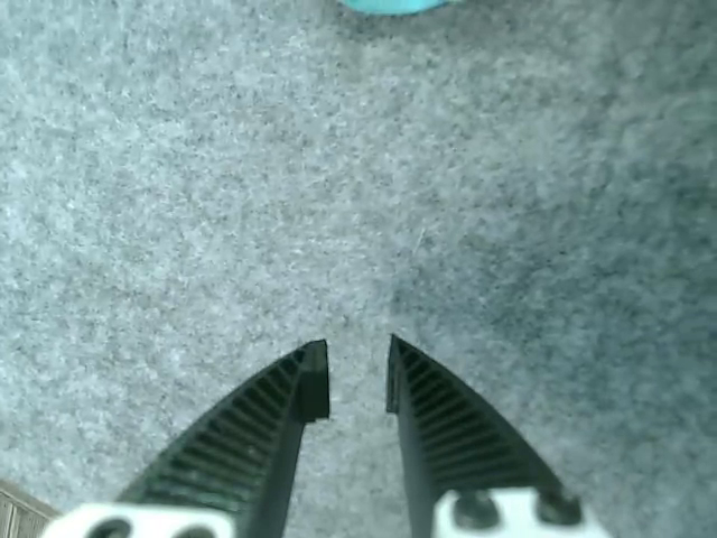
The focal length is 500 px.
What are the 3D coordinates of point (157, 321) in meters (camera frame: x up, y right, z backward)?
(-0.017, -0.067, -0.171)

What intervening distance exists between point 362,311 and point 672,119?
0.092 meters

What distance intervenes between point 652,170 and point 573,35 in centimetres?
3.8

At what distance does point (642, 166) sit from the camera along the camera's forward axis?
123 millimetres

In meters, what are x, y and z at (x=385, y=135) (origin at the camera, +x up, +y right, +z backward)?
(0.037, 0.008, -0.139)

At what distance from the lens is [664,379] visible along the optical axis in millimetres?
128

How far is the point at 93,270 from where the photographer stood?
175 millimetres

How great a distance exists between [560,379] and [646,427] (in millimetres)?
24

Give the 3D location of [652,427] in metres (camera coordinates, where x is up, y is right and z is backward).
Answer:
(-0.041, 0.076, -0.131)

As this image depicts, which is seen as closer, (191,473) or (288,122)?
(191,473)

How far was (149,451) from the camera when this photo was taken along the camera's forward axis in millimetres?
182

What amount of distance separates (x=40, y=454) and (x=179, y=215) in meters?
0.116

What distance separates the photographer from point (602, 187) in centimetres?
12.6

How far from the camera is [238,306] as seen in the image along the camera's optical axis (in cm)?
16.1

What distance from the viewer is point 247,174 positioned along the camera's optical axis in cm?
15.2

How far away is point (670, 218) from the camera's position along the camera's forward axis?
123 mm

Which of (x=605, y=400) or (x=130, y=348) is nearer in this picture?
(x=605, y=400)

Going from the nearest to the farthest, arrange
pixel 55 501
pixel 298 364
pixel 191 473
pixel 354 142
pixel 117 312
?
pixel 191 473 < pixel 298 364 < pixel 354 142 < pixel 117 312 < pixel 55 501

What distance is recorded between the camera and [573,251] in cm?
13.1

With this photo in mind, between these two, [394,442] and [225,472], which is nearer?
[225,472]

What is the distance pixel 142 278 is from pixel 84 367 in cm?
4.4

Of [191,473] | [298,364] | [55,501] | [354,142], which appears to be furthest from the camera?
[55,501]

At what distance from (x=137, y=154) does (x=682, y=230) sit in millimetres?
156
